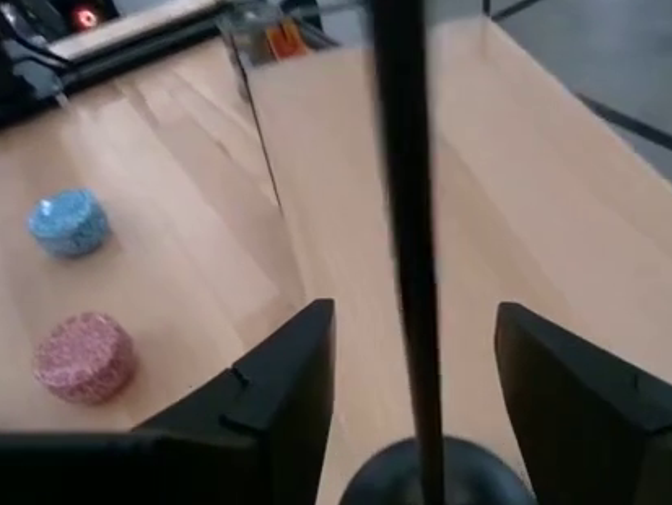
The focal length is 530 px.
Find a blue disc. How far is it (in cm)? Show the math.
Location: (69, 227)
Edge pixels: (54, 195), (83, 254)
Size in pixels = √((83 − 54)² + (254 − 195)²) = 66 px
Actual size ≈ 6.3 cm
Distance from the camera = focal length × actual size ÷ size in pixels = 530 × 6.3 ÷ 66 = 50.6 cm
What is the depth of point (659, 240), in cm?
24.7
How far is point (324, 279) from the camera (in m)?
0.255
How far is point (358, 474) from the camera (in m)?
0.179
